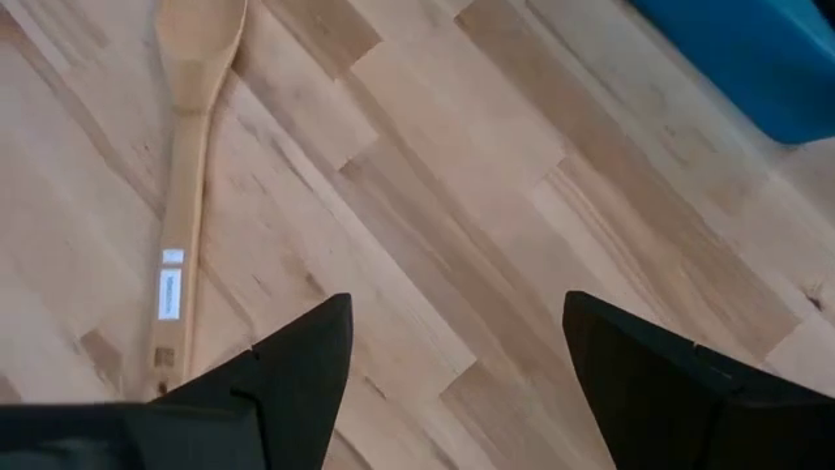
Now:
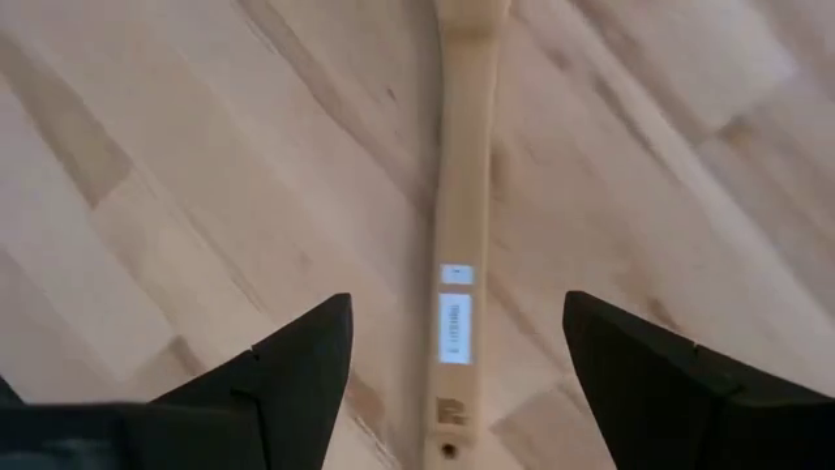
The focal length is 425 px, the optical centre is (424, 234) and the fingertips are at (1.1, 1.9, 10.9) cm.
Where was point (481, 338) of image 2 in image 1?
[189, 302]
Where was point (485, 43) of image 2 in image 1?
[198, 117]
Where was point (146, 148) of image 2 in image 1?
out of view
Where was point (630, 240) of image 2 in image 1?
[292, 236]
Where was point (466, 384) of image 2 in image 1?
[177, 335]
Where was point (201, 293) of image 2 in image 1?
out of view
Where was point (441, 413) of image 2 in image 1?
[157, 358]
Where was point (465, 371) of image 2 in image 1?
[176, 325]
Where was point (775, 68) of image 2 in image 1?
[368, 134]
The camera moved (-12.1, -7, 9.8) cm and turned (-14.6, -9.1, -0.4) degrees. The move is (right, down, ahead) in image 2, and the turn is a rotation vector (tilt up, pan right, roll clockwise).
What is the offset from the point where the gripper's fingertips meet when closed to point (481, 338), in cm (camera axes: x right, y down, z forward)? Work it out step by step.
Match in image 1: (189, 302)
Lens distortion: small
Without the rotation = (189, 302) rotated by (14.6, 9.1, 0.4) degrees = (272, 191)
Disparity in x = 272 − 481 = -209 px
Pixels from centre = 272 − 424 = -152 px
Depth = (focal length × move right − pixels from centre × move ahead) ÷ disparity = (425 × (-12.1) − (-152) × 9.8) ÷ (-209) = (-5142.5 − (-1489.6)) ÷ (-209) = -3652.9 ÷ (-209) = 17.5 cm
Right of the camera = (x − centre x) × depth ÷ focal length = (481 − 424) × 17.5 ÷ 425 = 2.3 cm
Down from the camera = (y − centre y) × depth ÷ focal length = (338 − 234) × 17.5 ÷ 425 = 4.3 cm
Offset = (right, down, depth) − fingertips = (2.3, 4.3, 17.5) − (1.1, 1.9, 10.9) = (1.2, 2.4, 6.6) cm
Between the fingers? no
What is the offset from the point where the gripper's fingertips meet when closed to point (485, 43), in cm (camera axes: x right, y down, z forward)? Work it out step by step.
Match in image 1: (198, 117)
Lens distortion: small
Without the rotation = (198, 117) rotated by (14.6, 9.1, 0.4) degrees = (261, 1)
Disparity in x = 261 − 485 = -224 px
Pixels from centre = 261 − 424 = -163 px
Depth = (focal length × move right − pixels from centre × move ahead) ÷ disparity = (425 × (-12.1) − (-163) × 9.8) ÷ (-224) = (-5142.5 − (-1597.4)) ÷ (-224) = -3545.1 ÷ (-224) = 15.8 cm
Right of the camera = (x − centre x) × depth ÷ focal length = (485 − 424) × 15.8 ÷ 425 = 2.3 cm
Down from the camera = (y − centre y) × depth ÷ focal length = (43 − 234) × 15.8 ÷ 425 = -7.1 cm
Offset = (right, down, depth) − fingertips = (2.3, -7.1, 15.8) − (1.1, 1.9, 10.9) = (1.2, -9.0, 4.9) cm
Between the fingers? no
